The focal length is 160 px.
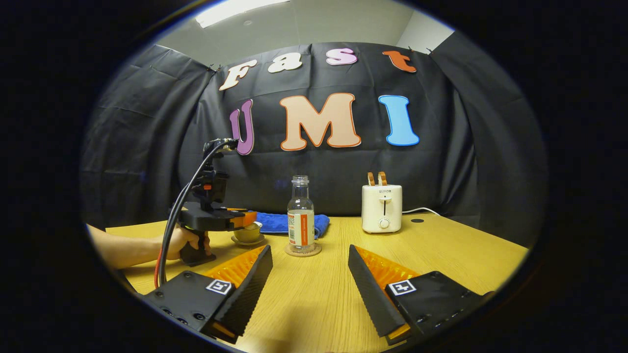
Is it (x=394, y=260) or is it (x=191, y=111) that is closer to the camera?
(x=394, y=260)

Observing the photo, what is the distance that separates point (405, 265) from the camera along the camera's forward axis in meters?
0.258

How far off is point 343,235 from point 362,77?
0.903m

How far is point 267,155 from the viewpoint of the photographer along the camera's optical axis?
0.789 meters

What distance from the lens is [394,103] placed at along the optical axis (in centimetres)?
65.0

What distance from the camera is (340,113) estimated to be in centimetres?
70.4

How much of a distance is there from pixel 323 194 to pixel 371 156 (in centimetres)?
31.1

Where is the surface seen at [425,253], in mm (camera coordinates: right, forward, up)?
(286, 290, -216)

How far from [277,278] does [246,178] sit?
0.682m

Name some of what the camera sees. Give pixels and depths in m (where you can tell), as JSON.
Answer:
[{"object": "round coaster", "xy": [302, 252], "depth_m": 0.367}, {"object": "wooden table", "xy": [441, 245]}, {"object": "cream toaster", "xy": [381, 208], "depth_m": 0.480}, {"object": "clear water bottle", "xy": [300, 219]}, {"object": "teacup", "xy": [247, 235], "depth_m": 0.374}]

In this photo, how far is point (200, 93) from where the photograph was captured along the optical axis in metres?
0.742

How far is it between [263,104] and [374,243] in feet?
3.066

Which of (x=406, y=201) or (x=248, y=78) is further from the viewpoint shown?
(x=248, y=78)

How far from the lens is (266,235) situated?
0.506m

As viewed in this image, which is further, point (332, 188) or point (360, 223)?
point (332, 188)

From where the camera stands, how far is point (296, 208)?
36.1cm

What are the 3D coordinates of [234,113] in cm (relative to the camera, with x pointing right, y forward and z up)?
(-47.4, 75.8, 44.8)

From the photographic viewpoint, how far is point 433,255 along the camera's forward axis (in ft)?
0.882
